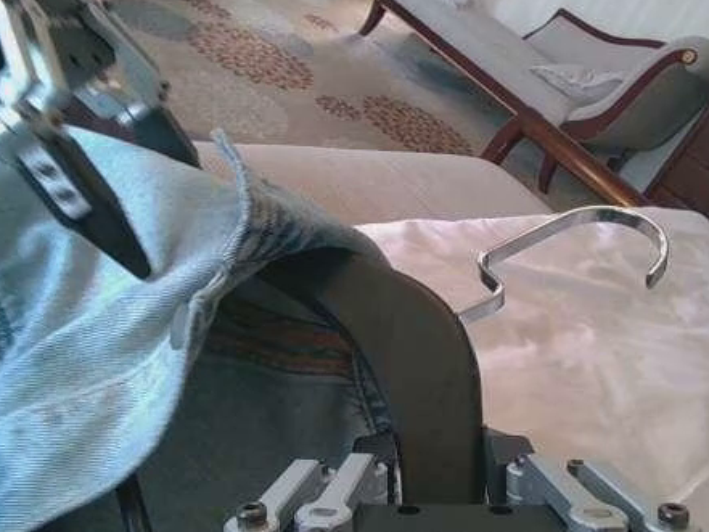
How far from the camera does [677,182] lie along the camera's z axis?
277.5 centimetres

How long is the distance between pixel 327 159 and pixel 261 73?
5.289ft

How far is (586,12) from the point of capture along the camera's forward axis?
3526mm

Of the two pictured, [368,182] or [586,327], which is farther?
[368,182]

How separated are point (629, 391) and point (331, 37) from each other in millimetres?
3179

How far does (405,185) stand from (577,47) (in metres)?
2.580

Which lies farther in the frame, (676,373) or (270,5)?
(270,5)

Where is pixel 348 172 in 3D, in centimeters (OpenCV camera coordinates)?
(-1.0, -18.5, 127.8)

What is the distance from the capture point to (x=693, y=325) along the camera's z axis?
0.915 m

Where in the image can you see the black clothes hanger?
[417, 347]

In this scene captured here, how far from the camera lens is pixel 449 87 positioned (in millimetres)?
3718

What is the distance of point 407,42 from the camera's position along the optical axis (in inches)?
161.54

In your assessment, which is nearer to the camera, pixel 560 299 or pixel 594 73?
pixel 560 299

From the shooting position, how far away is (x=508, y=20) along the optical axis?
389.1cm

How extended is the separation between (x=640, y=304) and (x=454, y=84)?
312.3cm

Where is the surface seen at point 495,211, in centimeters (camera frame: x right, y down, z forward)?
(32.1, -12.3, 141.0)

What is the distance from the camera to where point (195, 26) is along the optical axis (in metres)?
2.822

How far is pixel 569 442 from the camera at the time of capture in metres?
0.562
